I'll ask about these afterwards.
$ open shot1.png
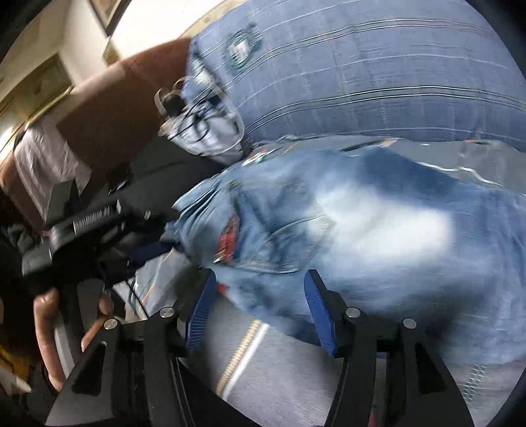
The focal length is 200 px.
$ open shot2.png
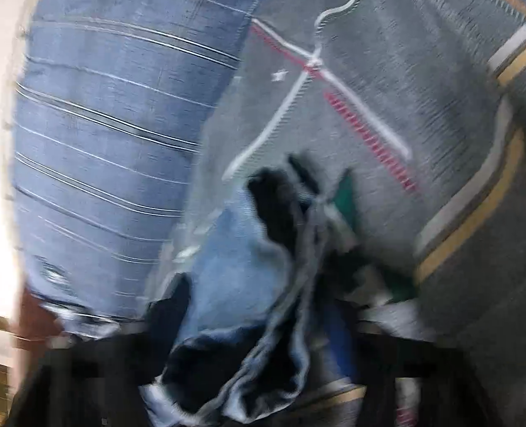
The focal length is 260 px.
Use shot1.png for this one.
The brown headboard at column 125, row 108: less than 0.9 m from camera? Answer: Yes
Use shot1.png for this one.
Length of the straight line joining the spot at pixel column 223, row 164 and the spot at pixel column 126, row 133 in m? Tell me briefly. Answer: approx 0.389 m
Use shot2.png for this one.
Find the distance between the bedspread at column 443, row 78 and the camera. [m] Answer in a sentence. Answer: The bedspread at column 443, row 78 sits about 0.083 m away.
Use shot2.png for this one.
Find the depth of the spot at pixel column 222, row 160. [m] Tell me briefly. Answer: Looks like 0.260 m.
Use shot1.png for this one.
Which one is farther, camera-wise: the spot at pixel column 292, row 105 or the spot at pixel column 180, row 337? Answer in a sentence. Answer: The spot at pixel column 292, row 105 is farther.
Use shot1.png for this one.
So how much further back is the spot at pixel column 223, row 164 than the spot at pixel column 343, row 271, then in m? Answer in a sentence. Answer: My estimate is 0.324 m.
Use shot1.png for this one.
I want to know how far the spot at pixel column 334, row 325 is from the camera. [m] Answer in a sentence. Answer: The camera is 0.069 m from the spot at pixel column 334, row 325.
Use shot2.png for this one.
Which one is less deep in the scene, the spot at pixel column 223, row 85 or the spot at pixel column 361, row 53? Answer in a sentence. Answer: The spot at pixel column 361, row 53 is closest.
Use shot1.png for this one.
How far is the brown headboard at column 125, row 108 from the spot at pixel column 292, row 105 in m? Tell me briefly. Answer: Around 0.562 m, point to point.
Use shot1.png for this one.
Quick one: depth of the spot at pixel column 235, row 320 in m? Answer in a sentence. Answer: It's about 0.219 m away.
